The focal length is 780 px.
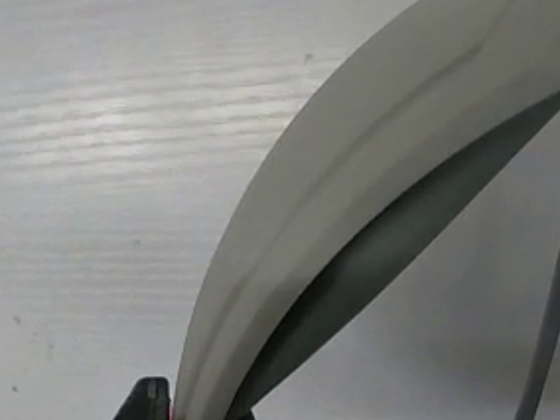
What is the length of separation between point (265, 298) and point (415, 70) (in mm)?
36

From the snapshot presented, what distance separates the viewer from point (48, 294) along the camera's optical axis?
0.972 feet

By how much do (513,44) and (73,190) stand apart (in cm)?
21.7

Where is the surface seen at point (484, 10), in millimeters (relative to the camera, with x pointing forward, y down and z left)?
(108, -26, -27)

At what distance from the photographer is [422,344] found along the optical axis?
0.927 ft

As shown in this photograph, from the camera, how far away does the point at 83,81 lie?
0.941 ft

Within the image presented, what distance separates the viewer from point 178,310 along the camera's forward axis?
29.1 centimetres

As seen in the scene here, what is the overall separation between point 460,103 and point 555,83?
12mm

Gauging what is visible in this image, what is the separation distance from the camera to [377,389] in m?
0.286

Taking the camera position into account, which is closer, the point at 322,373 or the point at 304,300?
the point at 304,300

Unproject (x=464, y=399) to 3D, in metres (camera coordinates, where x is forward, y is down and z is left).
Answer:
(0.283, 0.070, -0.068)

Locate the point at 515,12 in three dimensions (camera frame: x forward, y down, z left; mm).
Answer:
(106, -25, -30)

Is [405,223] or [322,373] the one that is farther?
[322,373]

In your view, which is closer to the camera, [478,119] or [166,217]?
[478,119]

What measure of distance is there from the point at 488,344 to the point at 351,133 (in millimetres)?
195

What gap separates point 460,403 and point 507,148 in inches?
7.70

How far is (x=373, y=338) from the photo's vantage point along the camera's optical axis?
285 mm

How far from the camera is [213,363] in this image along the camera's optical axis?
10.5cm

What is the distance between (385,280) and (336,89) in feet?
0.094

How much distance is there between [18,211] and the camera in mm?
294

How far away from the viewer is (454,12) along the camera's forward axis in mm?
112
